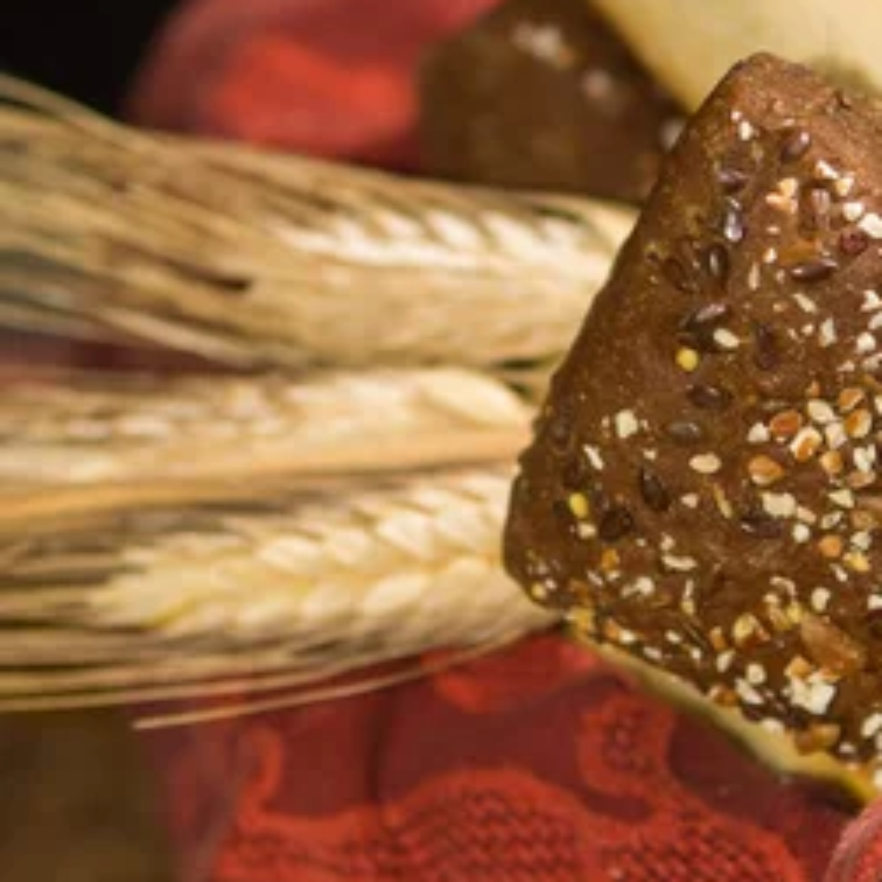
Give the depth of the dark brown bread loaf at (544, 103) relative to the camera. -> It's roughly 535 millimetres from the lens.
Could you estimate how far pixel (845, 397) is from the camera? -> That's 416 millimetres.
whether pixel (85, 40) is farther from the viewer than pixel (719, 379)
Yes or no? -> Yes
